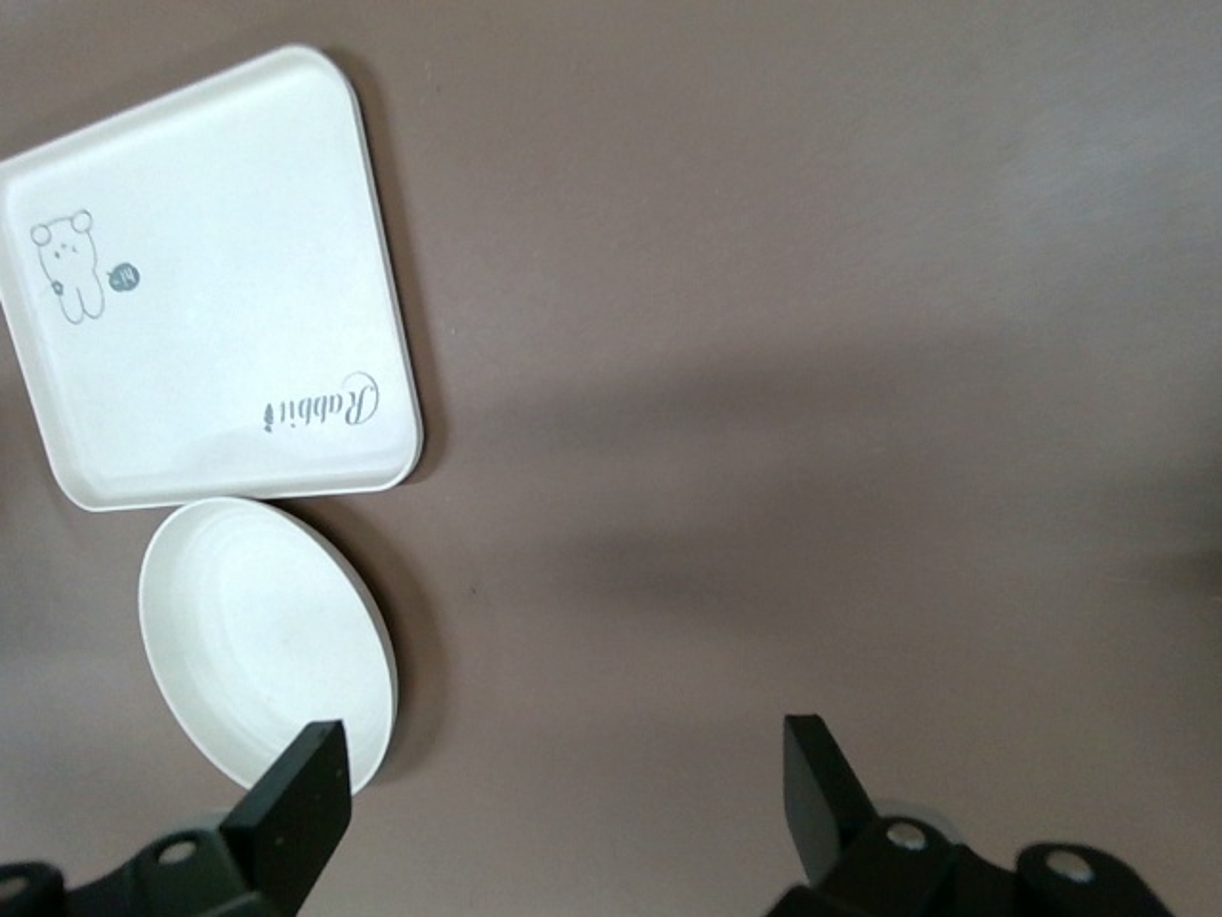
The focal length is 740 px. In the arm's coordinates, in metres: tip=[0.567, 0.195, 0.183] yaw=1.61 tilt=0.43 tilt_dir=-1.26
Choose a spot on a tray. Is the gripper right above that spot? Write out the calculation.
Tray: pixel (209, 279)
Spot straight below the gripper: (752, 509)
Gap right in the image ≈ -0.303 m
Gap up in the image ≈ 0.105 m
Image right, in the arm's axes = (cos(yaw), sin(yaw)) = (cos(1.61), sin(1.61)) = (-0.039, 0.999)
Image up, in the arm's axes = (-sin(yaw), cos(yaw)) = (-0.999, -0.039)
Move = gap right · image right + gap up · image up = -0.303 · (-0.039, 0.999) + 0.105 · (-0.999, -0.039) = (-0.093, -0.307) m
Target = tip + move = (0.567, 0.195) + (-0.093, -0.307) = (0.474, -0.112) m
Distance to move = √((-0.093)² + (-0.307)²) = 0.321 m
Lined up (within 0.02 m)? 0.321 ≥ 0.02, so no
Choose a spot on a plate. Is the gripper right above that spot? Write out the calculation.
Plate: pixel (270, 640)
Spot straight below the gripper: (752, 509)
Gap right in the image ≈ -0.306 m
Gap up in the image ≈ -0.119 m
Image right, in the arm's axes = (cos(yaw), sin(yaw)) = (cos(1.61), sin(1.61)) = (-0.039, 0.999)
Image up, in the arm's axes = (-sin(yaw), cos(yaw)) = (-0.999, -0.039)
Move = gap right · image right + gap up · image up = -0.306 · (-0.039, 0.999) + (-0.119) · (-0.999, -0.039) = (0.131, -0.301) m
Target = tip + move = (0.567, 0.195) + (0.131, -0.301) = (0.698, -0.106) m
Distance to move = √(0.131² + (-0.301)²) = 0.328 m
Lined up (within 0.02 m)? 0.328 ≥ 0.02, so no
